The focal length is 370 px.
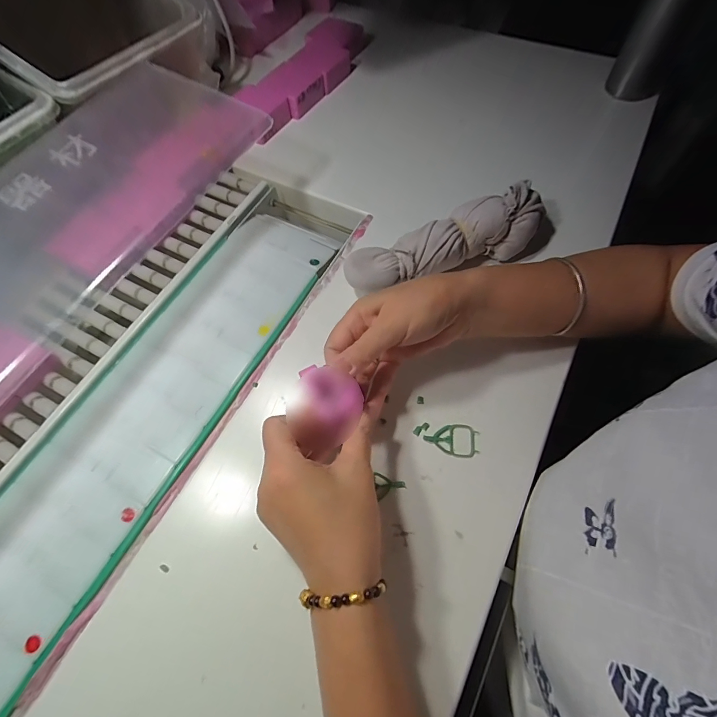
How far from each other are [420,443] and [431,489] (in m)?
0.038

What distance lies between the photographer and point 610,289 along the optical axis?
303 mm

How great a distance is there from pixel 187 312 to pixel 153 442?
0.128 metres

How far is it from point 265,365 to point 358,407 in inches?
4.93

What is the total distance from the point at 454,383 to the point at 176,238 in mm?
352

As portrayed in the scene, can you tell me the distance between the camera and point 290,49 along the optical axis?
0.578 m

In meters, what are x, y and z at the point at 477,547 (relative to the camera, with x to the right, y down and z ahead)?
(0.092, 0.146, 0.289)

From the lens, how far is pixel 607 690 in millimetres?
180

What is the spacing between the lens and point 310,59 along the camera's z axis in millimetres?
555

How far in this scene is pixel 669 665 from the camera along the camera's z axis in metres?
0.170

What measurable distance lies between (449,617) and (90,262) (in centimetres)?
47.7

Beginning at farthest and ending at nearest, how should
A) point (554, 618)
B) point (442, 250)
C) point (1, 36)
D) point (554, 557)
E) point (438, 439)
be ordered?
point (1, 36), point (442, 250), point (438, 439), point (554, 557), point (554, 618)

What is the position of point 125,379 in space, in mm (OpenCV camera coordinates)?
(-218, 19, 349)

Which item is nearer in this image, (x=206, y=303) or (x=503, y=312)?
(x=503, y=312)

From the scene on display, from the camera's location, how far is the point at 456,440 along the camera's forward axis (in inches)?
12.69

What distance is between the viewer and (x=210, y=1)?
0.471 m

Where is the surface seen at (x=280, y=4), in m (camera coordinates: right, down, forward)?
(-0.133, -0.605, 0.638)

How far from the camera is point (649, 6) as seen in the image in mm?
458

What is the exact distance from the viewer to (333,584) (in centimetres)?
21.7

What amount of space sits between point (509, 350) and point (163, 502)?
337mm

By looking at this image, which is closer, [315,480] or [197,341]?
[315,480]

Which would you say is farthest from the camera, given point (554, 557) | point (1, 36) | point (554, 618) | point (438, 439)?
point (1, 36)
